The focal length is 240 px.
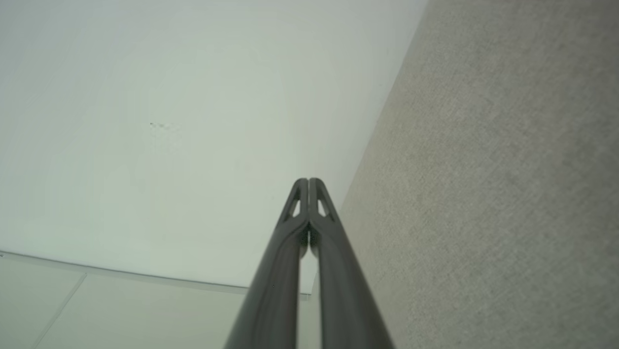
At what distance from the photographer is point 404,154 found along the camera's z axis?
27.9 cm

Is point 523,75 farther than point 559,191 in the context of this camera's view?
Yes

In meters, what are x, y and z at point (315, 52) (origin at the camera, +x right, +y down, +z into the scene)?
(0.012, -0.266, 0.519)

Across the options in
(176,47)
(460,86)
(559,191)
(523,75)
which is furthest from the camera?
(176,47)

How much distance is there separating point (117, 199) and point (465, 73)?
0.871 meters

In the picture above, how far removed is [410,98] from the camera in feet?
0.967

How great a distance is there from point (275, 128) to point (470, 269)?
0.510 meters

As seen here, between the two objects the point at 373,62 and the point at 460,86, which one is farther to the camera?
the point at 373,62

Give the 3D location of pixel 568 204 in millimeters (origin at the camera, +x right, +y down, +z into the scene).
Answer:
(133, 16, 119)

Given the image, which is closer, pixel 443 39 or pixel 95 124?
pixel 443 39

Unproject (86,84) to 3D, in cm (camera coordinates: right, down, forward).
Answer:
(-50.7, -20.4, 51.9)

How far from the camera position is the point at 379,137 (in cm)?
37.7

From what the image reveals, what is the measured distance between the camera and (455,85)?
214 mm

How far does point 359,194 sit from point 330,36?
33.8 centimetres

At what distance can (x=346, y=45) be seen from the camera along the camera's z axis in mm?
510

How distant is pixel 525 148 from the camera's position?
0.473 feet

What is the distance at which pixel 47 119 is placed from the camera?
0.557 metres

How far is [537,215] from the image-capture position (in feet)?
0.436

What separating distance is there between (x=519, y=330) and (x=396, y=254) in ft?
0.427

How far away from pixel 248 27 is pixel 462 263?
54.5 centimetres

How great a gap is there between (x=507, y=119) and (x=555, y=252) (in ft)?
0.283

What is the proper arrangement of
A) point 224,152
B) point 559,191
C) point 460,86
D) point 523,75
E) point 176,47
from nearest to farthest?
point 559,191, point 523,75, point 460,86, point 176,47, point 224,152

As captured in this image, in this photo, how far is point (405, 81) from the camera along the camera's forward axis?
0.318 meters
